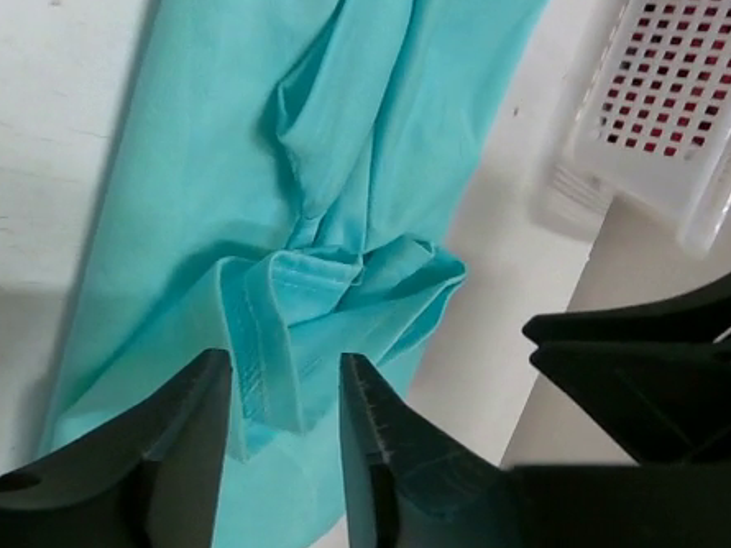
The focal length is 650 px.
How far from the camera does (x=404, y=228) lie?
1.050 ft

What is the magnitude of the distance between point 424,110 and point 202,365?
0.206 metres

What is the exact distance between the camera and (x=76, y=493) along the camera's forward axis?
66mm

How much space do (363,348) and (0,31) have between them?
203 mm

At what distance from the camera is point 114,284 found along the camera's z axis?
187 mm

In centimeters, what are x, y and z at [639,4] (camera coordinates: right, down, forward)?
(20.0, -19.7, 49.5)

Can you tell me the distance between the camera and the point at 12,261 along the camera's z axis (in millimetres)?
157

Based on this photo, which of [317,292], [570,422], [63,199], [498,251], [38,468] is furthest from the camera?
[570,422]

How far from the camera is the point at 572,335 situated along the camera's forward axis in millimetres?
365

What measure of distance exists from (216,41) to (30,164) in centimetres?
6.7

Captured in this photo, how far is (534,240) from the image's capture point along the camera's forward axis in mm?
552

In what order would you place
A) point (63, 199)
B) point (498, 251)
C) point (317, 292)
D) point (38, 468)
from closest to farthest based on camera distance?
point (38, 468)
point (63, 199)
point (317, 292)
point (498, 251)

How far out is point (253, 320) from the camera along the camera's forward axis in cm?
23.1

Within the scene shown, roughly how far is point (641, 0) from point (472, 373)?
1.017 ft

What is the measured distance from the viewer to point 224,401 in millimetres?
133

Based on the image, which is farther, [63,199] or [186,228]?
[186,228]

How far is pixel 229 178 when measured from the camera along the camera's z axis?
0.705 feet

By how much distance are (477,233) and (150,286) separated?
27.3cm

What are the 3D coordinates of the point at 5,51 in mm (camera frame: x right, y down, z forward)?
(-81, -50, 138)

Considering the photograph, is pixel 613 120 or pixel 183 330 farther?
pixel 613 120

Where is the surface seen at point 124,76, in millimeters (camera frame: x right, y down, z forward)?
(-64, -52, 166)

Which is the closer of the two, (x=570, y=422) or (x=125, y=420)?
(x=125, y=420)

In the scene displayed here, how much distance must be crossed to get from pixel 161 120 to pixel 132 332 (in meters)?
0.068
